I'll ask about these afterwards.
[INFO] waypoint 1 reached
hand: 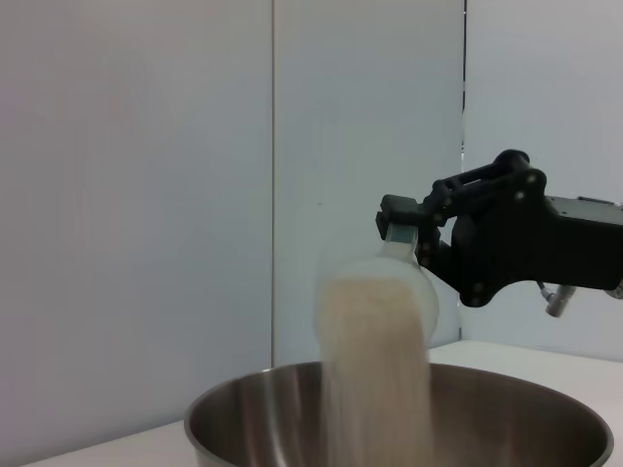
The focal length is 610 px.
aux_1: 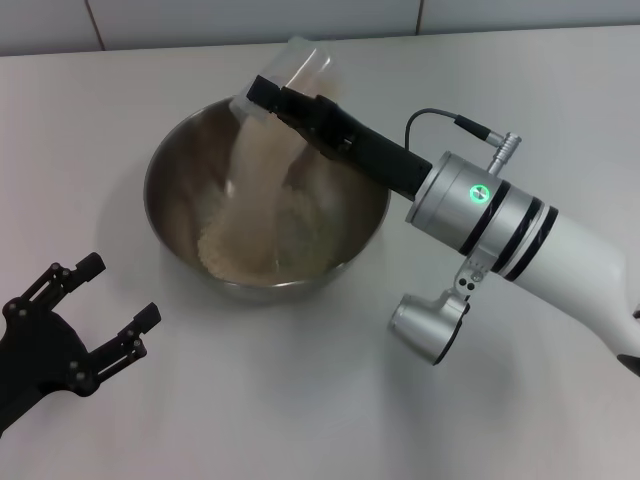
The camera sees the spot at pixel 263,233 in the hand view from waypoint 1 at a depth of 652mm.
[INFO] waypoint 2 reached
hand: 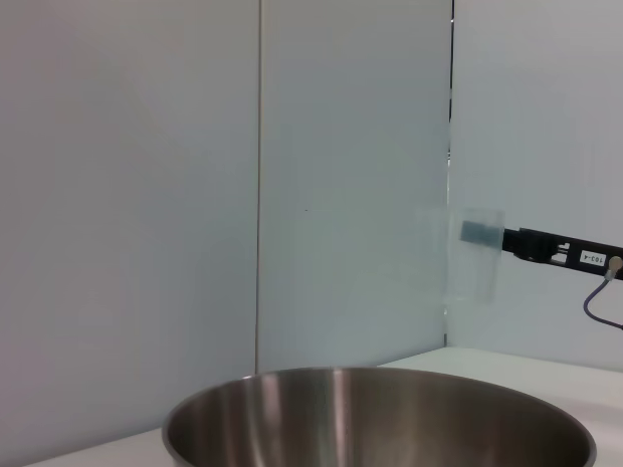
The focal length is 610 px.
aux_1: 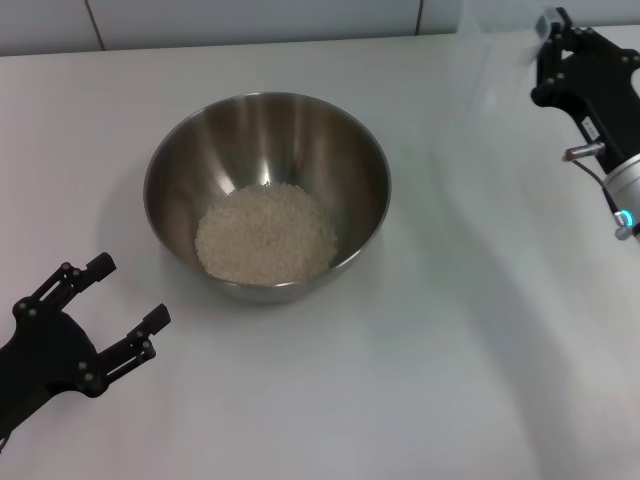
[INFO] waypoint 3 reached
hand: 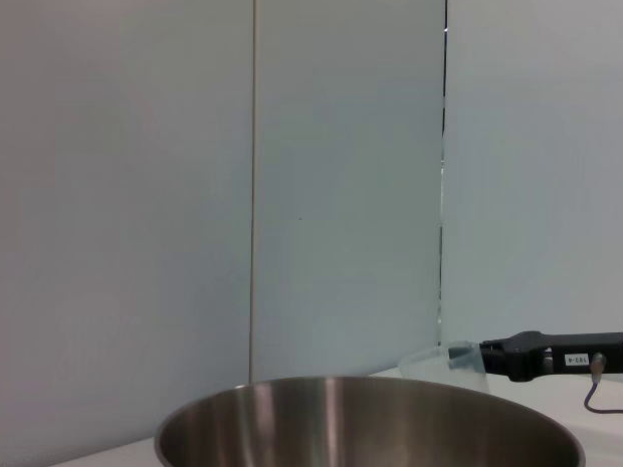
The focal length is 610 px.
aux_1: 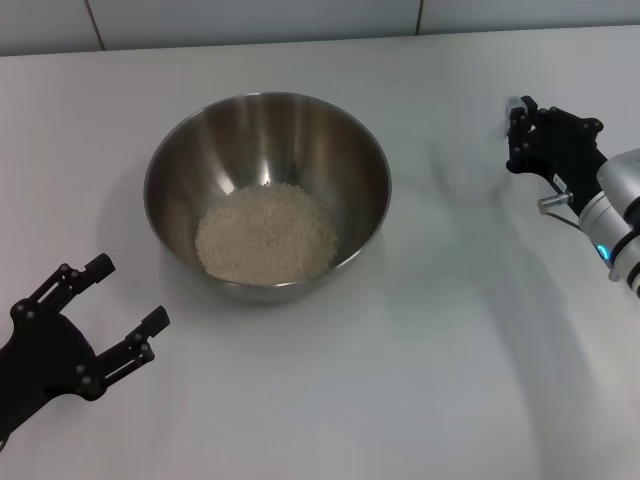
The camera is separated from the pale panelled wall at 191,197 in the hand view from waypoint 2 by 590mm.
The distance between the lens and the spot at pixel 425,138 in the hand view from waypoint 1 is 874mm.
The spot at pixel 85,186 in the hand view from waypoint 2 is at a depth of 510mm.
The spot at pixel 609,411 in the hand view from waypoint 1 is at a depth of 590mm.
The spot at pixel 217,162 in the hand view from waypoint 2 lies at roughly 612mm from the camera.
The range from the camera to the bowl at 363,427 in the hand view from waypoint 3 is 422mm.
